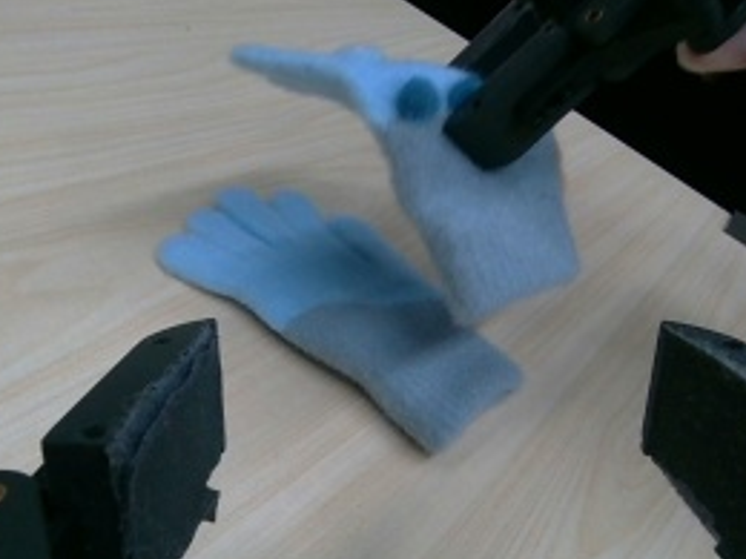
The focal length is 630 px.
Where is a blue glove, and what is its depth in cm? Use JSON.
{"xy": [308, 268], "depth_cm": 23.1}
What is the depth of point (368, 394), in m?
0.211
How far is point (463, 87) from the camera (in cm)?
17.4
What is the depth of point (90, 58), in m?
0.298
